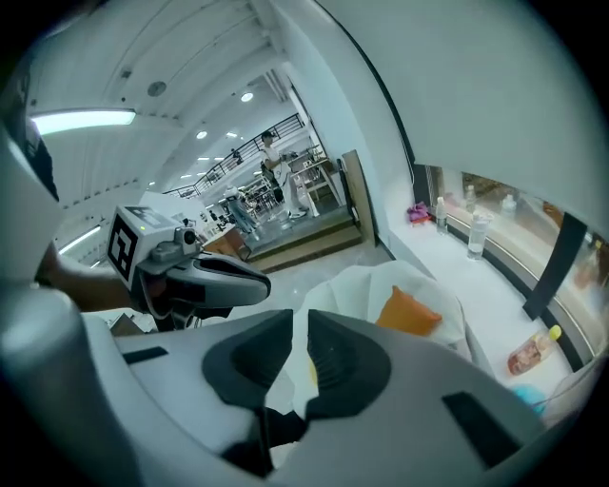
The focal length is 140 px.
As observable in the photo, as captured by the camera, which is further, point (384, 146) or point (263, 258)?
point (263, 258)

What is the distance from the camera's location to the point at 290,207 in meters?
2.845

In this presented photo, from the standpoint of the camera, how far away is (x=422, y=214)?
857 millimetres

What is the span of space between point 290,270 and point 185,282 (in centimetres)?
187.3

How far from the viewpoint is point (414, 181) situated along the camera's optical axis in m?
0.825

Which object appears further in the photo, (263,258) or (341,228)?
(263,258)

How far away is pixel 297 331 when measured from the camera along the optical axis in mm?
773

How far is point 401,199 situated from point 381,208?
0.184 m

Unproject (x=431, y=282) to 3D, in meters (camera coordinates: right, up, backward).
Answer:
(0.487, -0.157, -0.427)

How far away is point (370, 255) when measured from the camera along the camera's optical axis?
1.478 m

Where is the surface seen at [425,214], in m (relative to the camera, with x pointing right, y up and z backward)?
(0.883, 0.189, -0.843)

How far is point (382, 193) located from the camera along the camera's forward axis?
916 mm

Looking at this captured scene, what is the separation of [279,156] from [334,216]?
4.873ft

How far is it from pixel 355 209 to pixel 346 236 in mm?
480

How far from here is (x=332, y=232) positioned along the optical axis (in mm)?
2076

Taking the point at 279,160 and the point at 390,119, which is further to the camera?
the point at 279,160

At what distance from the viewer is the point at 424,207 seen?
33.58 inches
